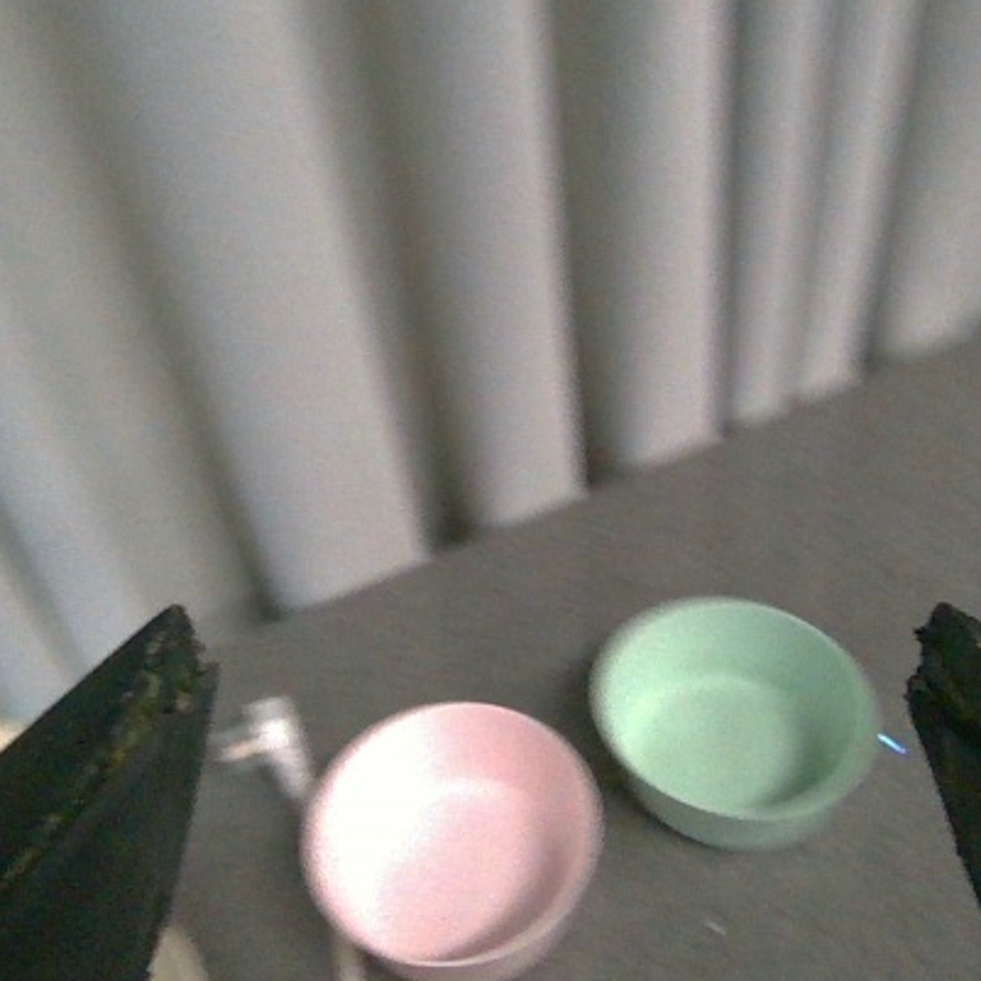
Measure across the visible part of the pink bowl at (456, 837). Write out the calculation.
True size ≈ 12.3 cm
Edges: (333, 758), (569, 916)
Apparent size = √((569 − 333)² + (916 − 758)²) = 284 px
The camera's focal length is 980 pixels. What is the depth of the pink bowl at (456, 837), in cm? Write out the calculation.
Depth = focal length × true size / apparent size = 980 × 12.3 / 284 = 42.4 cm
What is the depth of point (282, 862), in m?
0.446
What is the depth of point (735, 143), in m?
0.547
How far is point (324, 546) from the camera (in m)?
0.557
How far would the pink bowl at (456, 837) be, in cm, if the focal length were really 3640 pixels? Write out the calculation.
Depth = focal length × true size / apparent size = 3640 × 12.3 / 284 = 157.6 cm
